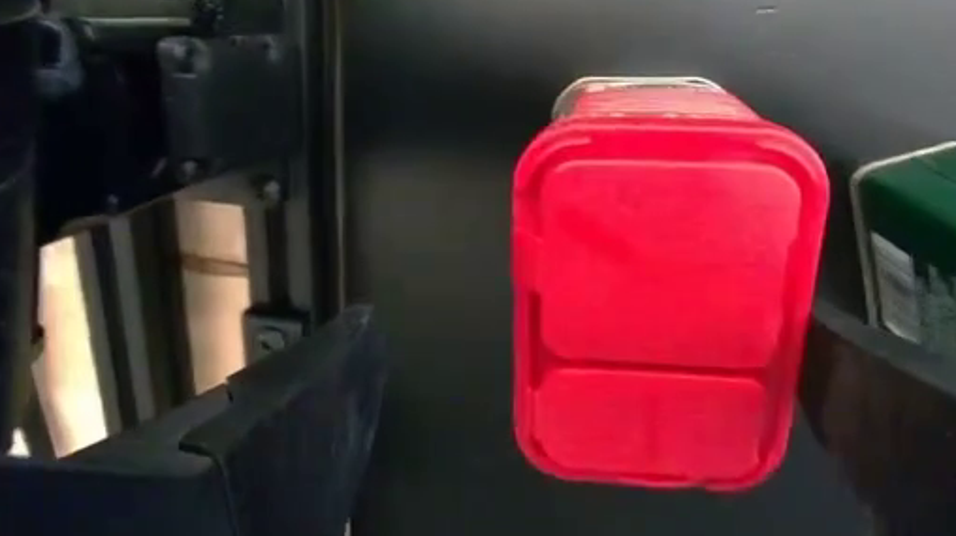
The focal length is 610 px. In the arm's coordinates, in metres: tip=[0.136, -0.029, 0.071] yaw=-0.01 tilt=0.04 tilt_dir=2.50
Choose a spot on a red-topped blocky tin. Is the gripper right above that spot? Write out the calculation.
Red-topped blocky tin: pixel (665, 309)
Going straight down, the gripper lands at: (586, 336)
Error right in the picture ≈ 0.010 m
Error up in the picture ≈ 0.013 m
Picture right, in the arm's axes = (cos(yaw), sin(yaw)) = (cos(-0.01), sin(-0.01)) = (1.000, -0.010)
Picture up, in the arm's axes = (-sin(yaw), cos(yaw)) = (0.010, 1.000)
Move = error right · picture right + error up · picture up = 0.010 · (1.000, -0.010) + 0.013 · (0.010, 1.000) = (0.010, 0.013) m
Goal = tip + move = (0.136, -0.029) + (0.010, 0.013) = (0.146, -0.016) m
Distance to move = √(0.010² + 0.013²) = 0.016 m
Lined up (within 0.02 m)? 0.016 < 0.02, so yes
